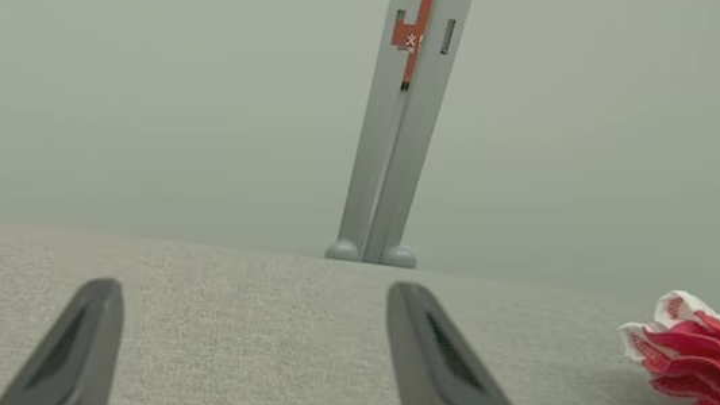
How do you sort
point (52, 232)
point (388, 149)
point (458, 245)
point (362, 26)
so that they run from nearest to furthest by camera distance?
point (52, 232) < point (362, 26) < point (388, 149) < point (458, 245)

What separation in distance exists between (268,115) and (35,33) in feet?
0.837

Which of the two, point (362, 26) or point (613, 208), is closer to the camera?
point (362, 26)

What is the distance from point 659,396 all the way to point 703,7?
0.520 m

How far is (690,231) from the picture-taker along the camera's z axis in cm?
87.1

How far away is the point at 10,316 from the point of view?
1.016 feet

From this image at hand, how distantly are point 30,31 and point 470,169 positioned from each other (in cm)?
49.8

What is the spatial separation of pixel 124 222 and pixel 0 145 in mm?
161

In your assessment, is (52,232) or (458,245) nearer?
(52,232)

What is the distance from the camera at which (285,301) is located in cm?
38.5

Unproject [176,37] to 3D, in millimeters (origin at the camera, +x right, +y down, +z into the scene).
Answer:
(-186, -170, 669)

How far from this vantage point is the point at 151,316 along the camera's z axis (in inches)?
13.29

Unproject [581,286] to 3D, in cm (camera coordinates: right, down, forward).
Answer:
(27.1, 10.7, 87.9)

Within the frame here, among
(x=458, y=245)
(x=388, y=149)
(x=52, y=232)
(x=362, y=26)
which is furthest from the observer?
(x=458, y=245)

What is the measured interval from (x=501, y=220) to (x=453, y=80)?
7.21 inches

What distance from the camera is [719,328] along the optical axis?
0.330 m

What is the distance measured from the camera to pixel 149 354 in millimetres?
304

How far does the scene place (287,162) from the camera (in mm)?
744

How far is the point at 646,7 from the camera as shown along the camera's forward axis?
748 mm

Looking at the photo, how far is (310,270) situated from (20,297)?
7.42 inches

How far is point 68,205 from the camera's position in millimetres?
717

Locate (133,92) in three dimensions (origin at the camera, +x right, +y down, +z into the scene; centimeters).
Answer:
(-23.8, -11.9, 68.2)
